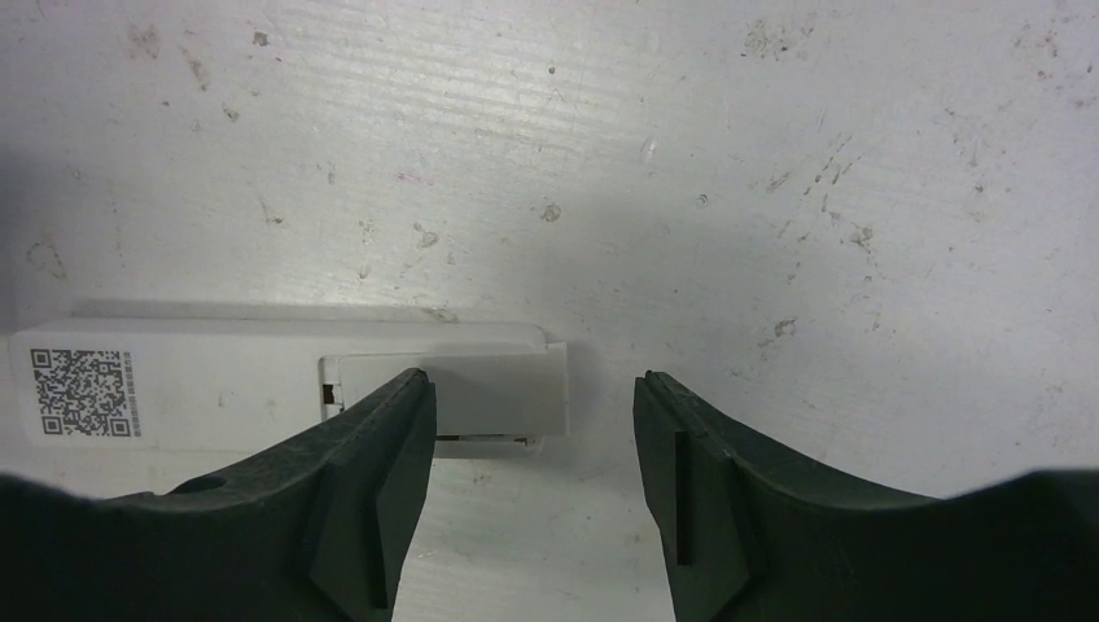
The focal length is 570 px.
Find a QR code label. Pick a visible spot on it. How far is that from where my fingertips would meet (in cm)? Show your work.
Where the fingertips would meet: pixel (533, 379), depth ≈ 14.9 cm
QR code label: pixel (82, 376), depth ≈ 15.4 cm
Ahead = object depth - fingertip depth = 15.4 - 14.9 = 0.5 cm
Right of the fingertips ≈ -12.5 cm
Down from the fingertips ≈ 0.0 cm
Distance = sqrt(ahead^2 + right^2 + down^2) = sqrt(0.5^2 + (-12.5)^2 + 0.0^2) = 12.5 cm
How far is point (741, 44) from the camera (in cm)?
15.3
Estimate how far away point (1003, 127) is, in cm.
15.5
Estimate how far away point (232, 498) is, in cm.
6.4
